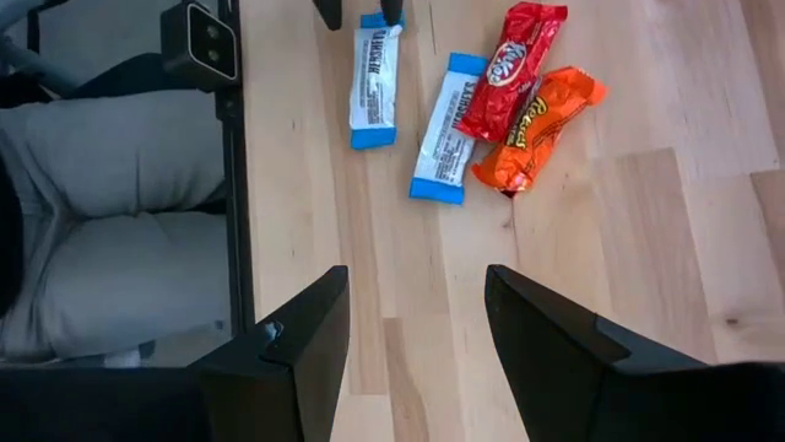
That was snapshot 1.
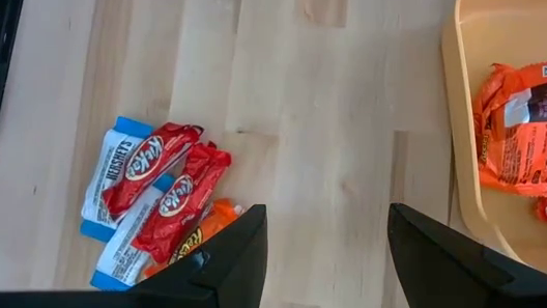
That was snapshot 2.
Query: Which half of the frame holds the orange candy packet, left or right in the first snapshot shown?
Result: right
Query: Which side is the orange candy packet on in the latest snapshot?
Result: right
